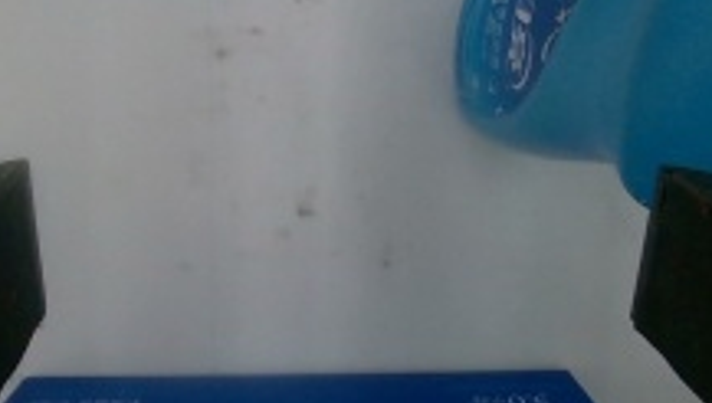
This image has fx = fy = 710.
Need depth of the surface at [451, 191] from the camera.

12.4 in

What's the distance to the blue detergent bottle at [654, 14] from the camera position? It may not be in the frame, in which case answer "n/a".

5.9 in

